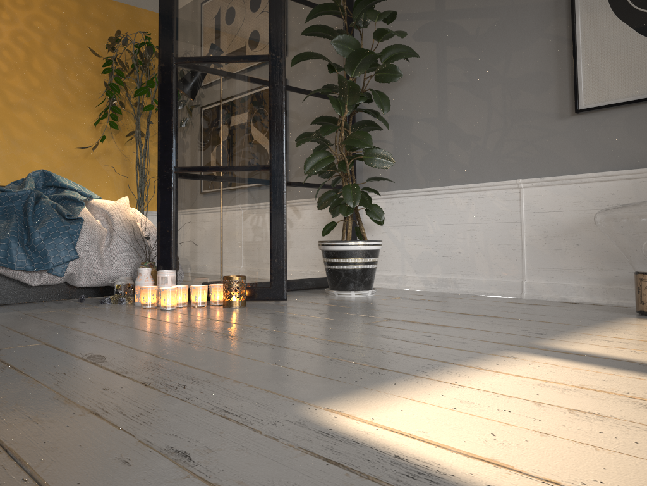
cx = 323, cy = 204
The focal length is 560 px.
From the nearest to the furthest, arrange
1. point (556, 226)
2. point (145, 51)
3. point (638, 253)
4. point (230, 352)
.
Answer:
point (230, 352) < point (638, 253) < point (556, 226) < point (145, 51)

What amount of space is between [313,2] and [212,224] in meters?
1.66

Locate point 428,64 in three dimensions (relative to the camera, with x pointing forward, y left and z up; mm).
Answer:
(3320, -621, 833)

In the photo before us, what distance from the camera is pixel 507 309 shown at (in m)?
2.35

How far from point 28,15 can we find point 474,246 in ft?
14.1

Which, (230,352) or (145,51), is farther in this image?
(145,51)

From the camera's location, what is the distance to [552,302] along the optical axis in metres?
2.60

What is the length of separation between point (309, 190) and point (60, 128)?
2.82 metres

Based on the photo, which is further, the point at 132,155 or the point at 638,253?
the point at 132,155

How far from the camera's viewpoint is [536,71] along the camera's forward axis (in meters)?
2.82

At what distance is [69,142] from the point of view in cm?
506

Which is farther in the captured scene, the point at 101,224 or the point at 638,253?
the point at 101,224

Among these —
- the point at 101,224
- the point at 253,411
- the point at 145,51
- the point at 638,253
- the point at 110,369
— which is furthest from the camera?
the point at 145,51

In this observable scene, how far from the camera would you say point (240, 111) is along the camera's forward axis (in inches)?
110

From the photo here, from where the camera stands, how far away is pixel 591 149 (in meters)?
2.61

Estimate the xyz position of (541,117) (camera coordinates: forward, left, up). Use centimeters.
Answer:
(279, -109, 44)

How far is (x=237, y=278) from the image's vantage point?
2.53 m

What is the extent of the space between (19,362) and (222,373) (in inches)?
22.3

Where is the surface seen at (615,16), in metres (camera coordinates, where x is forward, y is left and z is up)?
(2.53, -1.32, 0.85)

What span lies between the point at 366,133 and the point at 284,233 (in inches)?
24.8

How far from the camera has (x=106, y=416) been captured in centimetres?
99

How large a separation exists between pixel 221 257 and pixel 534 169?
1.62 metres

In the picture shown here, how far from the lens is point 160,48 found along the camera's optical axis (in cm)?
282
